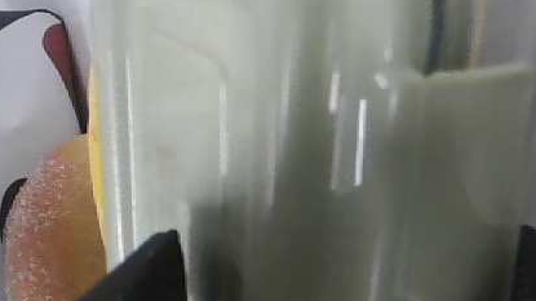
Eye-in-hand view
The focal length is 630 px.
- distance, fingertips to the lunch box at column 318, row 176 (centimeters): 4.0
